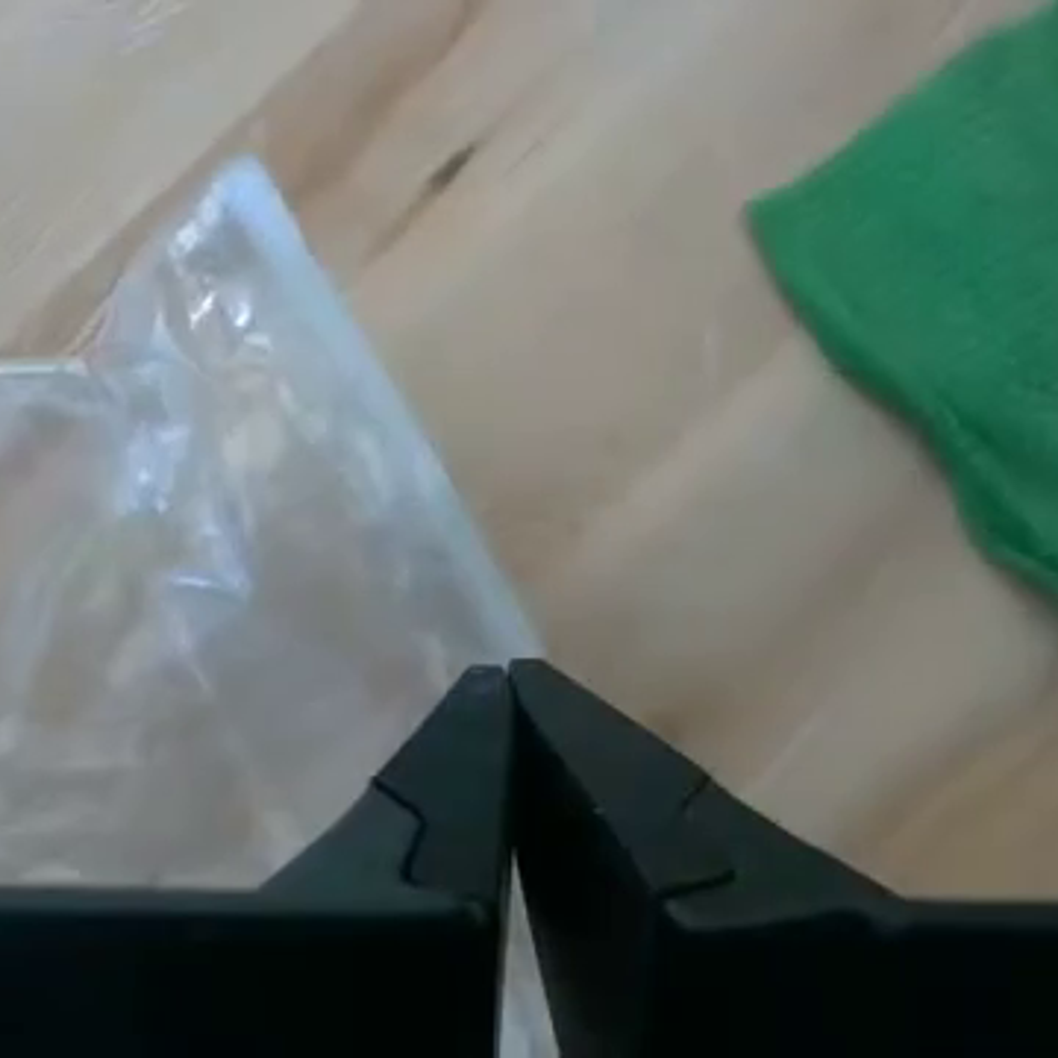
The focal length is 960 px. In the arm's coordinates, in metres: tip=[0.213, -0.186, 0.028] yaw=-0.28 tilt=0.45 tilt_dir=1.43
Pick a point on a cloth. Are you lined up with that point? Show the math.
Cloth: at (1056, 251)
Going straight down, the gripper lands at: (488, 681)
Offset right in the image ≈ 0.090 m
Offset up in the image ≈ 0.067 m
Image right, in the arm's axes = (cos(yaw), sin(yaw)) = (cos(-0.28), sin(-0.28)) = (0.961, -0.276)
Image up, in the arm's axes = (-sin(yaw), cos(yaw)) = (0.276, 0.961)
Move = offset right · image right + offset up · image up = 0.090 · (0.961, -0.276) + 0.067 · (0.276, 0.961) = (0.105, 0.040) m
Target = tip + move = (0.213, -0.186) + (0.105, 0.040) = (0.318, -0.146) m
Length of the move = √(0.105² + 0.040²) = 0.112 m
Lined up (within 0.02 m)? 0.112 ≥ 0.02, so no
